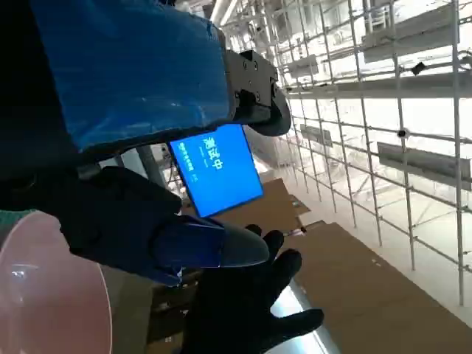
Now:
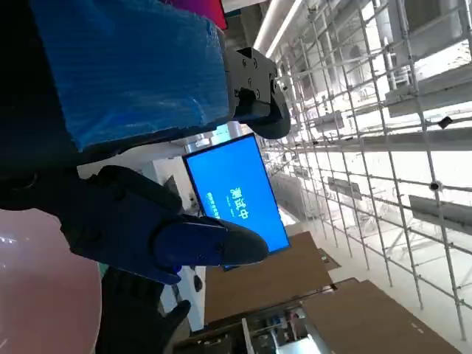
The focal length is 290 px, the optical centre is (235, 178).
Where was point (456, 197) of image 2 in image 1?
[420, 143]
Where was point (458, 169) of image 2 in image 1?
[424, 117]
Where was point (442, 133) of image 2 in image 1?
[414, 80]
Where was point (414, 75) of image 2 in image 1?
[392, 17]
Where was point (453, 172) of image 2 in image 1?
[421, 119]
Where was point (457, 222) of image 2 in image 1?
[419, 167]
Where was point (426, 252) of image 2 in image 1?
[389, 195]
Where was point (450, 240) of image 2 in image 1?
[411, 184]
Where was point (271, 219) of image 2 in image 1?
[246, 168]
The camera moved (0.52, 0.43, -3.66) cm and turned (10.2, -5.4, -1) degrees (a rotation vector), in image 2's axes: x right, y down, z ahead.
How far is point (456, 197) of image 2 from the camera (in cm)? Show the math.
In image 1: (420, 143)
Lens distortion: small
Without the rotation = (420, 143) rotated by (-10.2, 5.4, 1) degrees = (460, 198)
Disparity in x = 460 − 456 = 4 px, too small to triangulate
Depth ≈ 291.2 cm
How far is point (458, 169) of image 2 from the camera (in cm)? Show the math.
In image 1: (424, 117)
Lens distortion: small
Without the rotation = (424, 117) rotated by (-10.2, 5.4, 1) degrees = (462, 171)
Disparity in x = 462 − 458 = 4 px, too small to triangulate
Depth ≈ 280.3 cm
